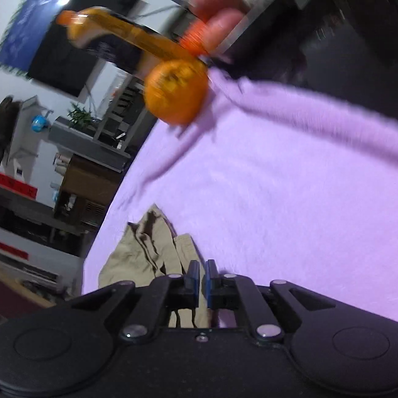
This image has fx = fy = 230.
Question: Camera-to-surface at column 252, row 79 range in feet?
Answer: 0.8 feet

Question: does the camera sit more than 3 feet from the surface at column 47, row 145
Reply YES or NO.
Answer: YES

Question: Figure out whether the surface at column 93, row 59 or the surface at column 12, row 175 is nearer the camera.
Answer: The surface at column 93, row 59

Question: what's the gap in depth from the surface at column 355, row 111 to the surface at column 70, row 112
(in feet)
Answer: 6.0 feet

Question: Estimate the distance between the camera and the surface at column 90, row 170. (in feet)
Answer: 6.9 feet

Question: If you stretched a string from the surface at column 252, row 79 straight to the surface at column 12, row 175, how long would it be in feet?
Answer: 10.2 feet

